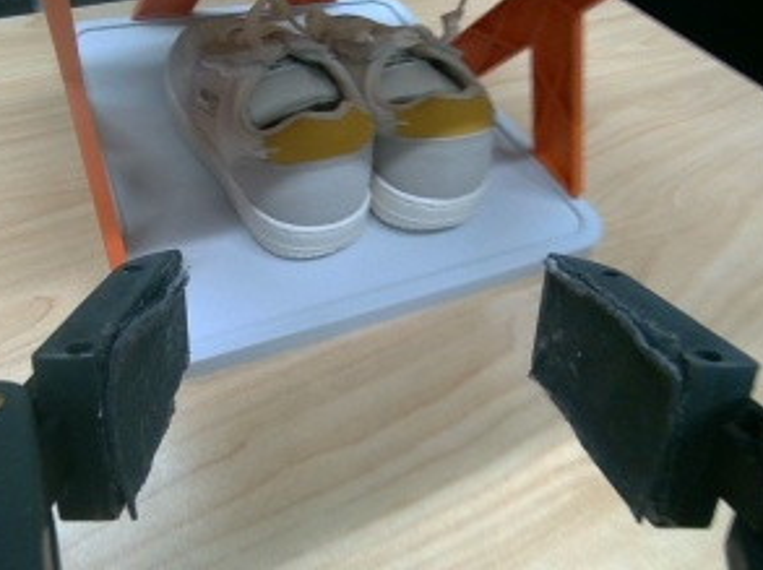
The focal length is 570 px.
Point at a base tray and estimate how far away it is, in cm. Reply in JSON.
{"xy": [272, 303], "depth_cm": 24.6}
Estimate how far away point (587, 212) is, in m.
0.298
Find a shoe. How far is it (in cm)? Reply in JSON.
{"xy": [274, 121], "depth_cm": 23.5}
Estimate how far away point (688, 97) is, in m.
0.403
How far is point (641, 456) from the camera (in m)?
0.074
